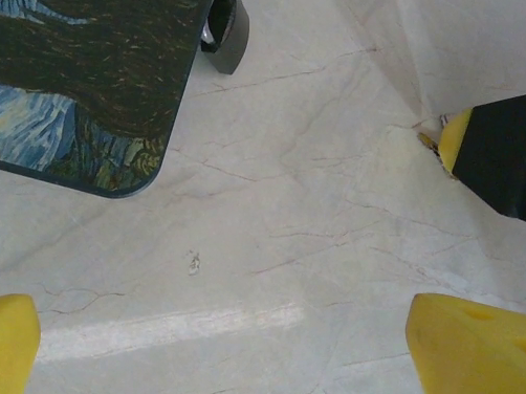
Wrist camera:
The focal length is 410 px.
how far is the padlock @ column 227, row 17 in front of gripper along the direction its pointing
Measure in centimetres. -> approximately 12.4 cm
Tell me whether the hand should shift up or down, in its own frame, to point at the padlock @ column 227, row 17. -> up
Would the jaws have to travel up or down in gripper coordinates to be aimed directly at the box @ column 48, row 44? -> up
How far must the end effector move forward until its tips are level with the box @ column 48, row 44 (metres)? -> approximately 0.053 m
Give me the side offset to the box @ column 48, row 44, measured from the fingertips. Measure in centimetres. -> left: 5.0 cm
